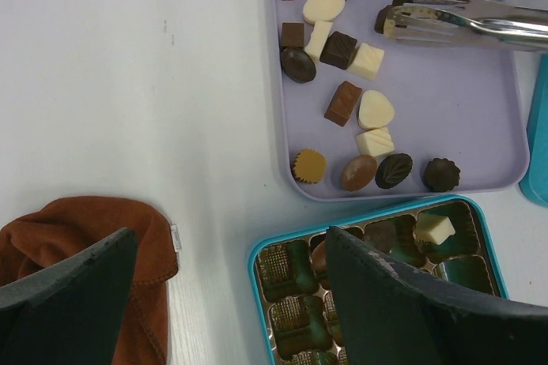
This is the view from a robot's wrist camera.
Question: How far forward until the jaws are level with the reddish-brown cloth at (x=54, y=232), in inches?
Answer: 2.8 in

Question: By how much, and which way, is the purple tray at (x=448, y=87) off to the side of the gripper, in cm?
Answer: right by 20.7 cm

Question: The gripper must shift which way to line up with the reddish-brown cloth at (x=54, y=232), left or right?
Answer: left

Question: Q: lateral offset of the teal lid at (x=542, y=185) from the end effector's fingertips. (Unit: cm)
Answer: right by 28.6 cm

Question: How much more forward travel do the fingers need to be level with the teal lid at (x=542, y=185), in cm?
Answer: 11.9 cm

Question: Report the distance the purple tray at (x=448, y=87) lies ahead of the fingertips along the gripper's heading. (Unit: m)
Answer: 0.198 m

